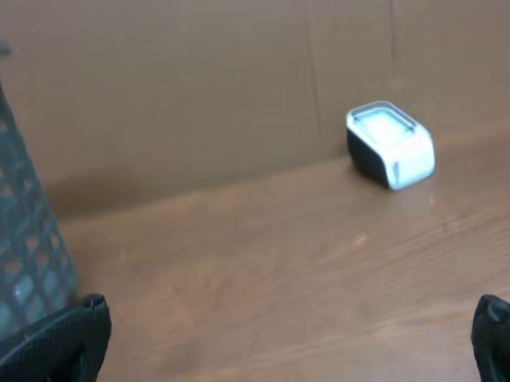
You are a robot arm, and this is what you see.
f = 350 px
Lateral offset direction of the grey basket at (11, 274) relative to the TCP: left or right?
left
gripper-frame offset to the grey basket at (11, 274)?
left by 227 millimetres, then down by 112 millimetres, then forward by 150 millimetres
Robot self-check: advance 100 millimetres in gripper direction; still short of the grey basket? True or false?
true
